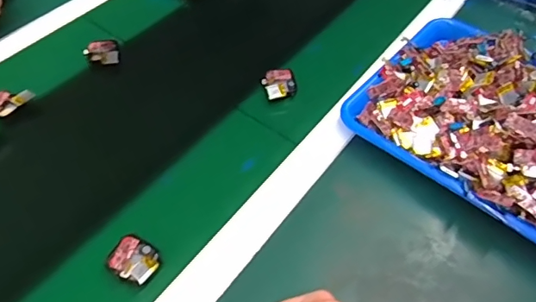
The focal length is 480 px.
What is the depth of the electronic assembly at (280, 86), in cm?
59.3
